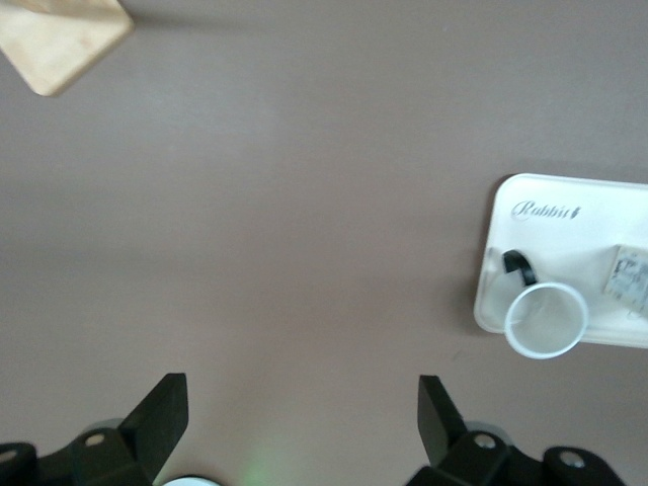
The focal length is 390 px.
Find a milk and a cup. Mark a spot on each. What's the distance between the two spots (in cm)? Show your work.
Milk: at (633, 278), depth ≈ 49.8 cm
Cup: at (547, 321), depth ≈ 52.6 cm
Gap in the image plane ≈ 11.2 cm
Depth gap = 52.6 - 49.8 = 2.8 cm
Distance = √(gap in the image plane² + depth gap²) = √(11.2² + 2.8²) = 11.5 cm
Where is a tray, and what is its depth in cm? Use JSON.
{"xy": [566, 203], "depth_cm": 51.6}
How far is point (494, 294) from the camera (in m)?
0.539
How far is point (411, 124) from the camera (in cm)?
50.6
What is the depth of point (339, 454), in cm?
62.0
